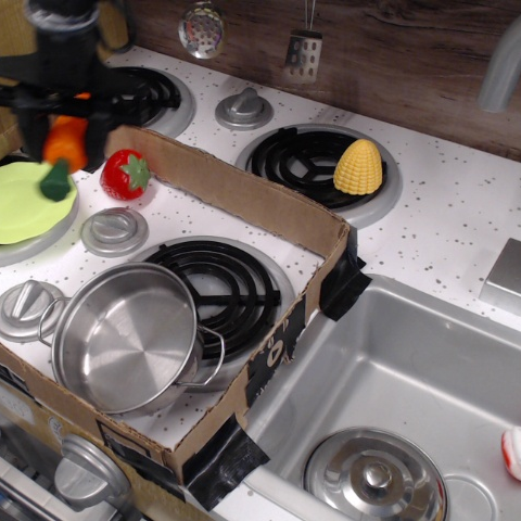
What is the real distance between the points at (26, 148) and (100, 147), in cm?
5.1
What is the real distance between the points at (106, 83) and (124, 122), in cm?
2.7
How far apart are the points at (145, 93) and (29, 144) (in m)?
0.088
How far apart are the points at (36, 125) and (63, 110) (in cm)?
2.1
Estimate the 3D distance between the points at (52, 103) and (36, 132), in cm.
2.4
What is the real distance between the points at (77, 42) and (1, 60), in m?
0.063
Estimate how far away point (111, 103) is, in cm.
40.8
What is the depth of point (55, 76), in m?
0.388
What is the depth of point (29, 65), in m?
0.403
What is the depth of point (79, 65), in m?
0.380
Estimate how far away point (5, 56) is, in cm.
40.5
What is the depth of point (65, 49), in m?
0.372
